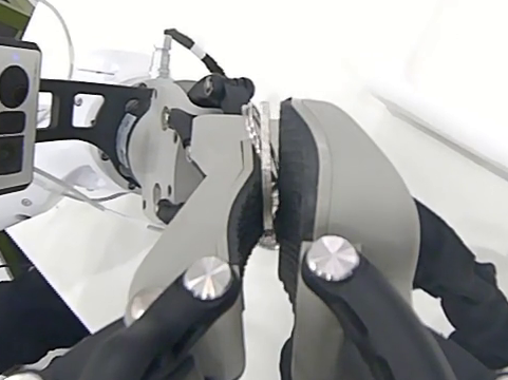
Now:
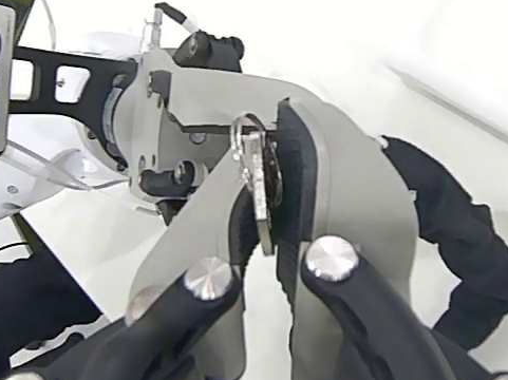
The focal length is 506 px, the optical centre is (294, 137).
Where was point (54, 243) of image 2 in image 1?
[42, 262]
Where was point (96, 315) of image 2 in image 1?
[80, 338]
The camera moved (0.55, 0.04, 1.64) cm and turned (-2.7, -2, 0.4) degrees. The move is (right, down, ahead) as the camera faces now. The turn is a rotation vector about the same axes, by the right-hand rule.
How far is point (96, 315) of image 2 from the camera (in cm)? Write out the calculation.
Same point in image 1: (80, 338)
Lens distortion: small
Without the rotation = (80, 338) rotated by (2.7, 2, -0.4) degrees = (105, 310)
Shift in x = 105 - 96 = 9 px, too small to triangulate
Depth by eye ~ 75.9 cm
